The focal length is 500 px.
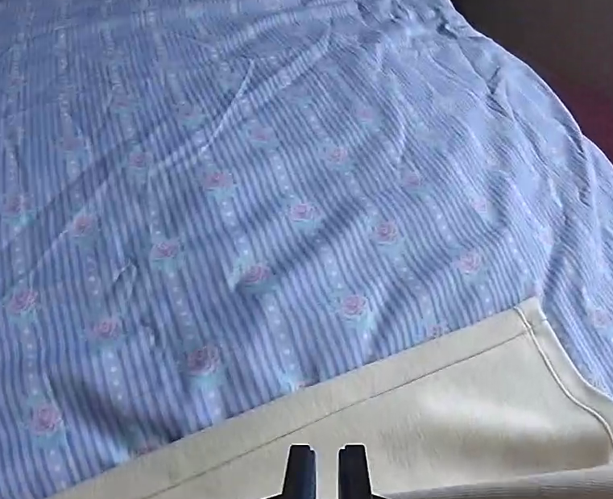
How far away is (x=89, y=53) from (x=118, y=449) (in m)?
0.407

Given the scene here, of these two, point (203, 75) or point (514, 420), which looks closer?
point (514, 420)

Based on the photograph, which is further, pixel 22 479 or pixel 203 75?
pixel 203 75

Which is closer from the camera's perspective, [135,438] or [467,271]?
[135,438]

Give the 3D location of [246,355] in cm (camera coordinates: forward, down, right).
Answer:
(29.1, 6.3, -3.7)

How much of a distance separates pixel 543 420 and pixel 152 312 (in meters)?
0.263

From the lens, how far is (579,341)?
0.345 meters

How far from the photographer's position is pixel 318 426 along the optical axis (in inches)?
10.66

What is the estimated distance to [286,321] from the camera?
12.21 inches

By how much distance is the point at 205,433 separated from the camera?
0.846 feet

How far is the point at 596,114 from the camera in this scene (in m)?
1.125

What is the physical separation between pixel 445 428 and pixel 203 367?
151 millimetres

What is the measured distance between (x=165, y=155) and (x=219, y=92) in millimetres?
99

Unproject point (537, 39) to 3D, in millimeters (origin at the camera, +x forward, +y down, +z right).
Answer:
(1394, -714, 729)

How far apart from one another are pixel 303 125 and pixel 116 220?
0.597 ft

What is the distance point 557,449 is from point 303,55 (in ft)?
1.449

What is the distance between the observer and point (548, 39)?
135.0 cm

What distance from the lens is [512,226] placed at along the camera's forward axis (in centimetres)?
39.8

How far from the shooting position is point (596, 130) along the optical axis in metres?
1.092

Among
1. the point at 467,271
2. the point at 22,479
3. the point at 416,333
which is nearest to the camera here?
the point at 22,479

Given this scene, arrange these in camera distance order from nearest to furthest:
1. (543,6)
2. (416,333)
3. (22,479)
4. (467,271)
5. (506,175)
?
(22,479), (416,333), (467,271), (506,175), (543,6)

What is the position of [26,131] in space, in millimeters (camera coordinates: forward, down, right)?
(381, -113, -245)

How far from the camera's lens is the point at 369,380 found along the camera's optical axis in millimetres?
294
